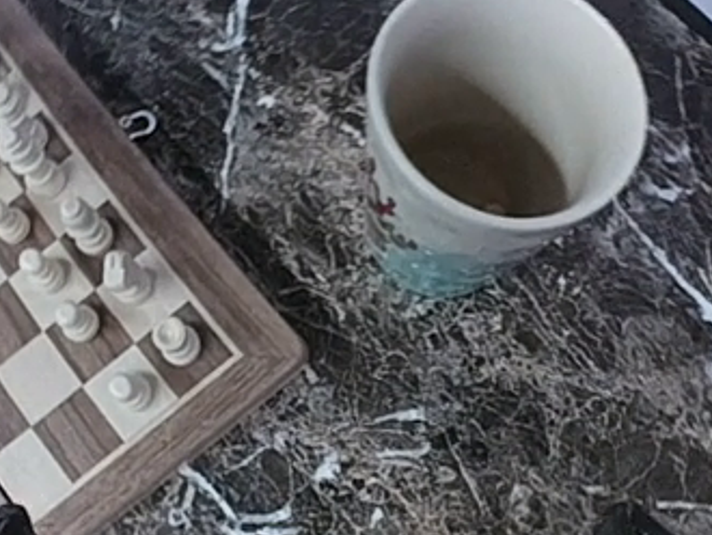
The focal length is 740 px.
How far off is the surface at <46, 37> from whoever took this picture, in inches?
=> That's 13.6 in.
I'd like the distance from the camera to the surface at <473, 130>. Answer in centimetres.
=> The depth is 31.1 cm.
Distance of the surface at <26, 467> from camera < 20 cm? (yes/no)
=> No.
